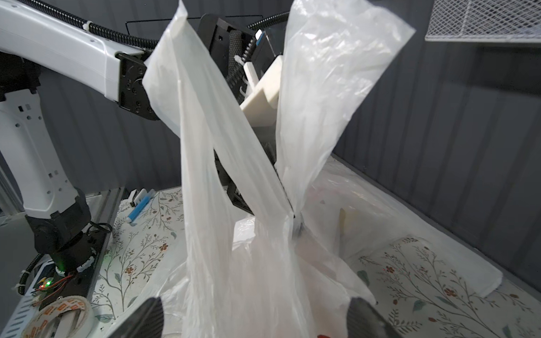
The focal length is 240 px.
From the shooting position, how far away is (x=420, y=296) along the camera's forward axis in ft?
1.318

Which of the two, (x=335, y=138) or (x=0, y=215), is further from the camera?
(x=0, y=215)

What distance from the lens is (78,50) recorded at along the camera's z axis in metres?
0.255

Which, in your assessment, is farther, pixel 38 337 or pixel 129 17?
pixel 129 17

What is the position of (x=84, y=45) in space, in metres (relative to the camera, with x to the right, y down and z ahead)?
(-0.202, -0.124, 0.251)

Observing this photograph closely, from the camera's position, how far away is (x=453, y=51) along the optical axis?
49.4 cm

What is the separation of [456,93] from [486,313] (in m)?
0.368

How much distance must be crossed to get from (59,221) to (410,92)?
2.553 feet

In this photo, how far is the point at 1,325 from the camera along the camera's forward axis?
37.3cm

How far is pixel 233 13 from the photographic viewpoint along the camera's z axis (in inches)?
26.88

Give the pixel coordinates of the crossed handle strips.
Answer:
(208, 114)

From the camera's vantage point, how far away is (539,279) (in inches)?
16.72

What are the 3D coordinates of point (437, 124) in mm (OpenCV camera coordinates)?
(364, -90, 547)

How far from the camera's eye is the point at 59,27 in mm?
252

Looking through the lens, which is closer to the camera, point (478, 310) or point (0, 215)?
point (478, 310)

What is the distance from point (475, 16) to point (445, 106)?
21.4cm

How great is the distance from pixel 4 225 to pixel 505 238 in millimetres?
1158

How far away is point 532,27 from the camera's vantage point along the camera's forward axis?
29.8 centimetres
